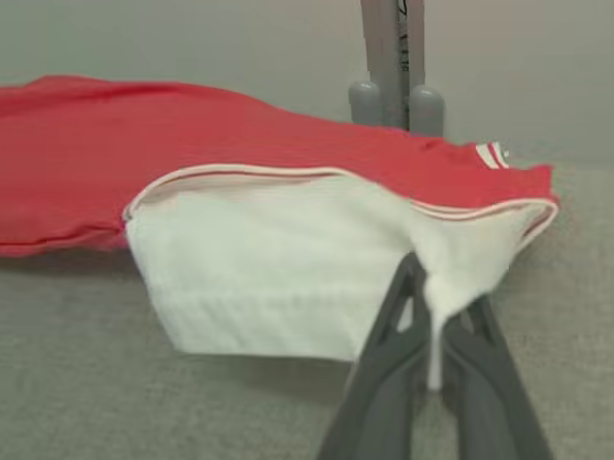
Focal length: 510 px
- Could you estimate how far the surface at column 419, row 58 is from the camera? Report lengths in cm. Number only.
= 51.7
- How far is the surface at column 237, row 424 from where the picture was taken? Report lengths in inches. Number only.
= 6.9
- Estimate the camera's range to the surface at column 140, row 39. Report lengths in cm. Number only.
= 64.2
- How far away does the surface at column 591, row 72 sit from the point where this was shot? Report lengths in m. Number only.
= 0.445
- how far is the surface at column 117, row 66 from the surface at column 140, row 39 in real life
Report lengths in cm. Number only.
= 6.0
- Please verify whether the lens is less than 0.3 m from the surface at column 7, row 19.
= No
